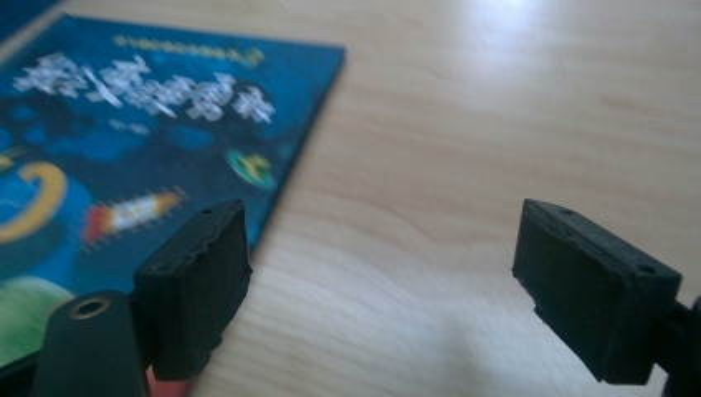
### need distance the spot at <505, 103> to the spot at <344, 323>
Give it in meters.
Somewhere around 0.145 m.

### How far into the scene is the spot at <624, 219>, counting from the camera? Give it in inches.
It's 6.1 in away.

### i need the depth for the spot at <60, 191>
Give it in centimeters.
Around 16.8 cm.

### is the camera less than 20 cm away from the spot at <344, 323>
yes

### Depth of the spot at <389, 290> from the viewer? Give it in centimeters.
14.2 cm or so.

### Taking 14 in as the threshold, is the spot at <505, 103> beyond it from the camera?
no

